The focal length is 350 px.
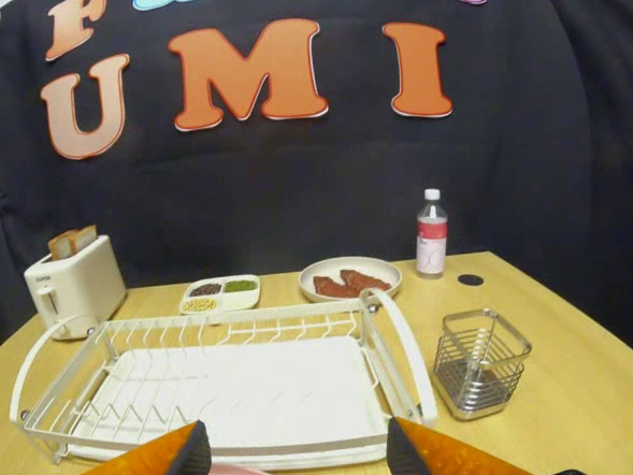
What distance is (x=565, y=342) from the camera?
38.7 cm

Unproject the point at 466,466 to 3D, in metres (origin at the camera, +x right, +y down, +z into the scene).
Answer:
(0.052, 0.083, 0.084)

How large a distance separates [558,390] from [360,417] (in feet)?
0.79

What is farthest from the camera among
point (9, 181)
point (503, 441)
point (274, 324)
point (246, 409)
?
point (9, 181)

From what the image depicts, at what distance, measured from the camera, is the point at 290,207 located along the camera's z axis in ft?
2.62

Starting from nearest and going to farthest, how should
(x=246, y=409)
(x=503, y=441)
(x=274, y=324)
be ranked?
(x=503, y=441) < (x=246, y=409) < (x=274, y=324)

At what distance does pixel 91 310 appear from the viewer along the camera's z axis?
0.51 meters

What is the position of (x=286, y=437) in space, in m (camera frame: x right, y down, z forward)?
(-0.027, 0.223, 0.291)

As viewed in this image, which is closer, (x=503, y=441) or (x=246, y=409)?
(x=503, y=441)

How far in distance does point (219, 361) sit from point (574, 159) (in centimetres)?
98.3

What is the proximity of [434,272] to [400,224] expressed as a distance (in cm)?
20.6

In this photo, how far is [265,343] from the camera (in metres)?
0.48

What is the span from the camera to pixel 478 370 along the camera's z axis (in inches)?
10.76

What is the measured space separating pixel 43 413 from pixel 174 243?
602 mm

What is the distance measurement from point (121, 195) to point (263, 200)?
353 mm

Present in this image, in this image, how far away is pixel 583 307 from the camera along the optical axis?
80.0 cm

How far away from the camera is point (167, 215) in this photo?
784mm

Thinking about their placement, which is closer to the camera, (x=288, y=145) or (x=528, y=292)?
(x=528, y=292)

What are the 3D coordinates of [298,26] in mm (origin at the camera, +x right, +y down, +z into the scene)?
(-30, -569, 675)

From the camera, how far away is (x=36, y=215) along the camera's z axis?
29.32 inches

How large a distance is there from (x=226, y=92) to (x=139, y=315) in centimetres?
57.1

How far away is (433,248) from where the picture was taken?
24.97 inches
